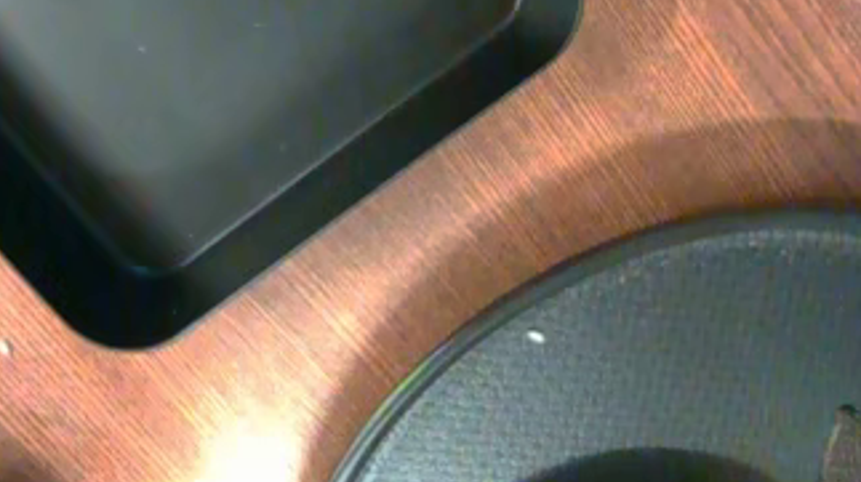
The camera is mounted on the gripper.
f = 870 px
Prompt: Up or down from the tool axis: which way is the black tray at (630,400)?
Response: To aim directly at the black tray at (630,400), the end effector must shift, in its own frame, down.

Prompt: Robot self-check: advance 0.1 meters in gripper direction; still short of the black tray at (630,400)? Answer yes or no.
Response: Yes

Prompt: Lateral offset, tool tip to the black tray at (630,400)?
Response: Roughly 0.083 meters to the right for the black tray at (630,400).

